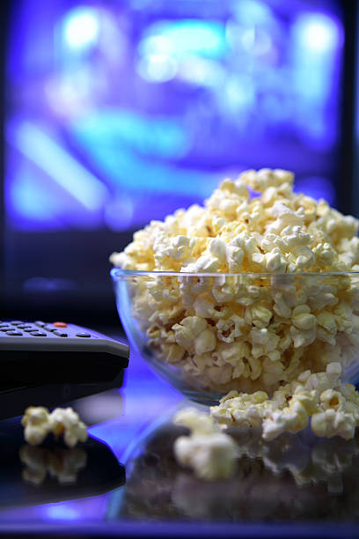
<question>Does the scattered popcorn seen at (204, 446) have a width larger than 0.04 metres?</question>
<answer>No.</answer>
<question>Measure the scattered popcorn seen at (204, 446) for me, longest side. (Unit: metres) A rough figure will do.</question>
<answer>About 0.04 metres.</answer>
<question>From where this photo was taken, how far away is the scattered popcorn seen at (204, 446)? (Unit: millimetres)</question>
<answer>About 397 millimetres.</answer>
